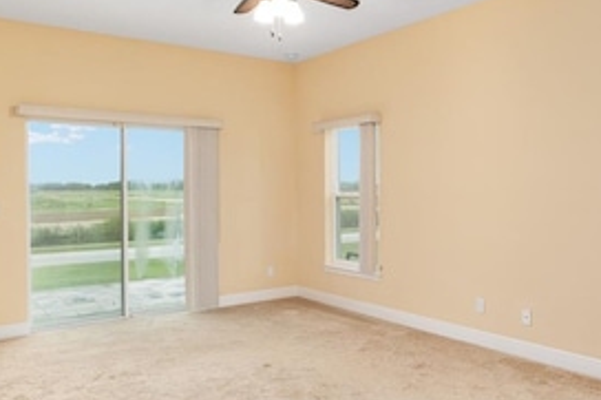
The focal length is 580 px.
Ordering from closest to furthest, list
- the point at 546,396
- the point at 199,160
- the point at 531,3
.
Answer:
the point at 546,396 < the point at 531,3 < the point at 199,160

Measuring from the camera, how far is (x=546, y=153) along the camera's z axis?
395 cm

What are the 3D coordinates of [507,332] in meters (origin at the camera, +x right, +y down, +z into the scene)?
(1.58, 1.00, 4.29)

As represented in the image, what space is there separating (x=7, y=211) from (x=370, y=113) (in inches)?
131

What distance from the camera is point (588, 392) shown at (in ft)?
11.3

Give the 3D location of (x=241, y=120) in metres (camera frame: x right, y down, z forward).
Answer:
(-0.61, -0.88, 6.34)

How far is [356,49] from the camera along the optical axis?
18.8ft

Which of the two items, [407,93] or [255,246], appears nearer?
[407,93]

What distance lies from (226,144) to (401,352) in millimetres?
2982

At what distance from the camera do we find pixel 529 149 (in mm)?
4079

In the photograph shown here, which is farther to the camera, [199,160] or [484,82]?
[199,160]

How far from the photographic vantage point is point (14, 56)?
5.11 meters

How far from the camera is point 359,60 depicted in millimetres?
5707

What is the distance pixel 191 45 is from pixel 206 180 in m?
1.38

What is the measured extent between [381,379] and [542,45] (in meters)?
2.58

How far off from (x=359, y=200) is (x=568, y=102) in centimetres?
243

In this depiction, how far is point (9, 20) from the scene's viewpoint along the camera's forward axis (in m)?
5.09

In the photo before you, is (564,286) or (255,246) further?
(255,246)

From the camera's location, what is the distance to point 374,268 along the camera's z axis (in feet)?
18.2

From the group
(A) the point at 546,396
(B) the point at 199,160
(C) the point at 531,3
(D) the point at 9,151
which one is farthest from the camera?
(B) the point at 199,160

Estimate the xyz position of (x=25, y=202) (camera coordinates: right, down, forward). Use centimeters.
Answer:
(-236, 1, 521)

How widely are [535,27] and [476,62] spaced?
582mm

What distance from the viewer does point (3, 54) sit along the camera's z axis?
5067mm
